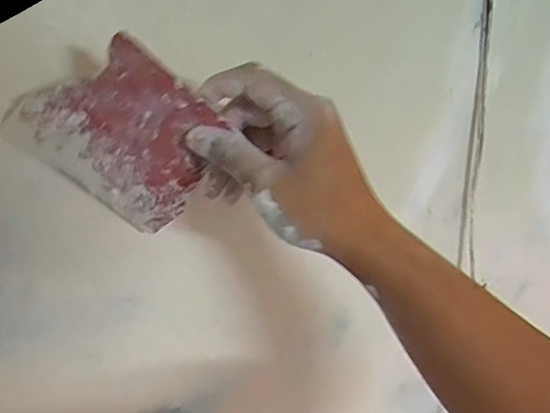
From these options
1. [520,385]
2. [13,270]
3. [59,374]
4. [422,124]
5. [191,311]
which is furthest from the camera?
[422,124]

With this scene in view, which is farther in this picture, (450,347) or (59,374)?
(59,374)

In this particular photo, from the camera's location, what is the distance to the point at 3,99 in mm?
336

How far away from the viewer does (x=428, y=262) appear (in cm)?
33.5

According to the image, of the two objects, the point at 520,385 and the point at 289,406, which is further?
the point at 289,406

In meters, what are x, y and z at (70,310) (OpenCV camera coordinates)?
(-0.151, 0.076, 0.408)

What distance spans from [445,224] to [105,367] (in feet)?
1.30

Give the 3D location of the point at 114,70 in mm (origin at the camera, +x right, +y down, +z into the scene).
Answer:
(-92, -77, 318)

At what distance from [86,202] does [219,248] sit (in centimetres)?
11.9

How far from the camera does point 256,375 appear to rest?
55.2cm

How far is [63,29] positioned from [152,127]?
3.14 inches

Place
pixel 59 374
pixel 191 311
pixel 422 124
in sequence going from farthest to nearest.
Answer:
1. pixel 422 124
2. pixel 191 311
3. pixel 59 374

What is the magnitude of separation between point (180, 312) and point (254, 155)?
196 mm

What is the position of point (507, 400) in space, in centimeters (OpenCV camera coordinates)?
(13.6, 11.4, 32.8)

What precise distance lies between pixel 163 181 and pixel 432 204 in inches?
13.52

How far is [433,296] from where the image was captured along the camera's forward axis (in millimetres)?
329

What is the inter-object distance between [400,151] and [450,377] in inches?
12.04

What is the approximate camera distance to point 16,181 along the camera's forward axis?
355 millimetres

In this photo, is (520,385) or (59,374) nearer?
(520,385)

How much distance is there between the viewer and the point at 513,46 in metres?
0.73

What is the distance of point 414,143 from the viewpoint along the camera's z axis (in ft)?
1.95

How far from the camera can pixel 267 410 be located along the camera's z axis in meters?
0.57

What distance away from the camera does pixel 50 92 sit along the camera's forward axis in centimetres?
32.3
